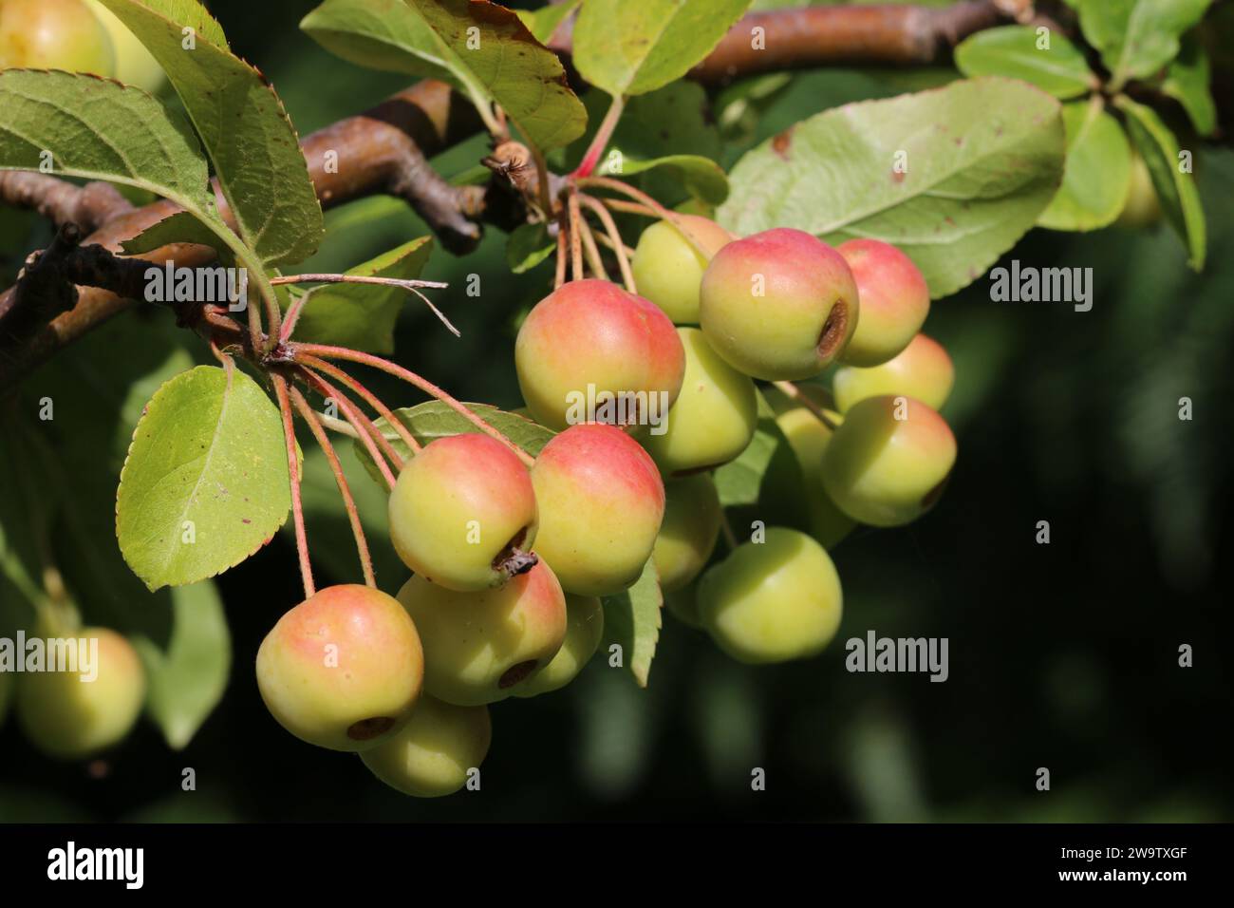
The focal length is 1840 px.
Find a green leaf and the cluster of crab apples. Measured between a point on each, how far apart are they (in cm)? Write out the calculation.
Green leaf: at (932, 183), depth ≈ 34.1 cm
Cluster of crab apples: at (632, 492), depth ≈ 26.5 cm
Gap across the image ≈ 7.9 cm
Depth gap = 34.1 - 26.5 = 7.6 cm
Distance = √(gap across the image² + depth gap²) = √(7.9² + 7.6²) = 11.0 cm
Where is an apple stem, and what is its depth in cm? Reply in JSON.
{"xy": [412, 381], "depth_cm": 27.7}
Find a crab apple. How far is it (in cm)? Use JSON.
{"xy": [596, 356], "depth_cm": 27.2}
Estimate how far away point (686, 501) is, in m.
0.312
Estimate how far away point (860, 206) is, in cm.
34.5
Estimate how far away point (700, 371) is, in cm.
29.9
